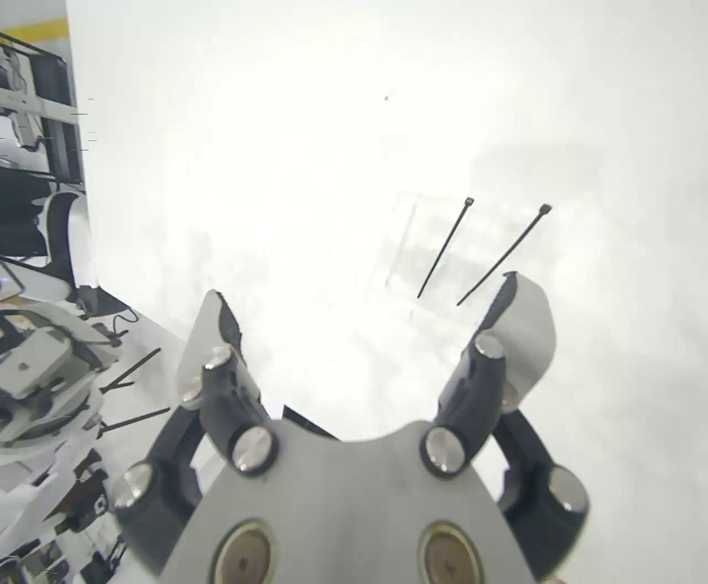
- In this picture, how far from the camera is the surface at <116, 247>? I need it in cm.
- approximately 45.2cm
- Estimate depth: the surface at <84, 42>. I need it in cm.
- approximately 37.2cm
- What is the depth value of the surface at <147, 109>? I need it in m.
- approximately 0.338m
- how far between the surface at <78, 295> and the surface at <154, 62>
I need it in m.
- approximately 1.615m
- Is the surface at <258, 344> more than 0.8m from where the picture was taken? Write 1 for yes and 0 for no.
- 0
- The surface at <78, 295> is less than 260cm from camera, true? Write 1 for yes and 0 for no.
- 1
